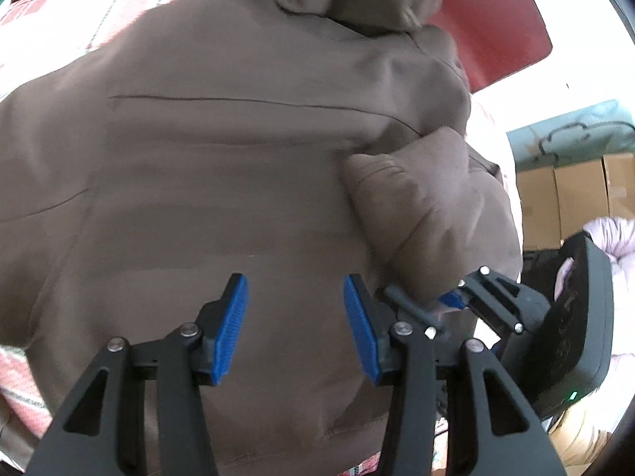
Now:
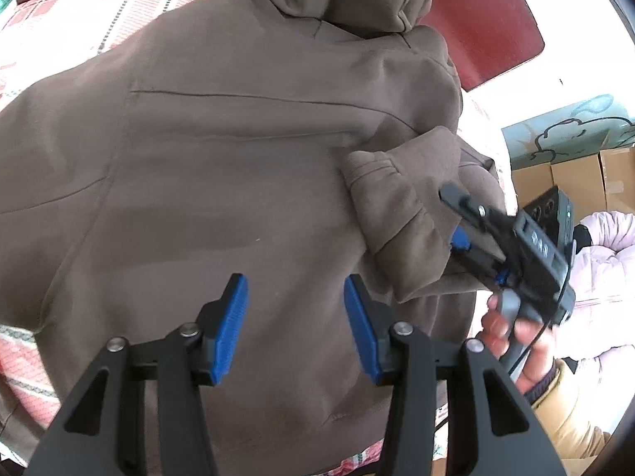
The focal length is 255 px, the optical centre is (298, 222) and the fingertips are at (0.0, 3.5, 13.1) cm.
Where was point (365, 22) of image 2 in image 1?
[371, 20]
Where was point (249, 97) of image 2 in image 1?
[244, 101]
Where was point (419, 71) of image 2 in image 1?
[427, 73]
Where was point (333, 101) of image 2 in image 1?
[335, 105]
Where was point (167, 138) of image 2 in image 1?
[154, 145]
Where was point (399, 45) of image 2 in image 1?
[407, 45]
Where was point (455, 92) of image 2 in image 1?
[464, 95]
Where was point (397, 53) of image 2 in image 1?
[405, 53]
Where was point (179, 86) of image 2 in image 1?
[167, 90]
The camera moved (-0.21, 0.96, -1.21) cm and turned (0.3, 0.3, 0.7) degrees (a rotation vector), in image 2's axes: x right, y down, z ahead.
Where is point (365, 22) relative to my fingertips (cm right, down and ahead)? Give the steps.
In image 1: (371, 20)
Lens distortion: too large to triangulate
Depth ≈ 19.4 cm
Right of the camera ≈ 6.8 cm
Down from the camera ≈ -20.4 cm
Offset = (right, down, depth) - fingertips = (6.8, -20.4, 19.4) - (0.0, 3.5, 13.1) = (6.8, -23.9, 6.3) cm
Between the fingers? no
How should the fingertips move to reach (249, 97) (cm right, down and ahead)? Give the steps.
In image 1: (244, 101)
Lens distortion: too large to triangulate
Depth ≈ 17.2 cm
Right of the camera ≈ -3.7 cm
Down from the camera ≈ -9.3 cm
Offset = (right, down, depth) - fingertips = (-3.7, -9.3, 17.2) - (0.0, 3.5, 13.1) = (-3.7, -12.8, 4.1) cm
Between the fingers? no
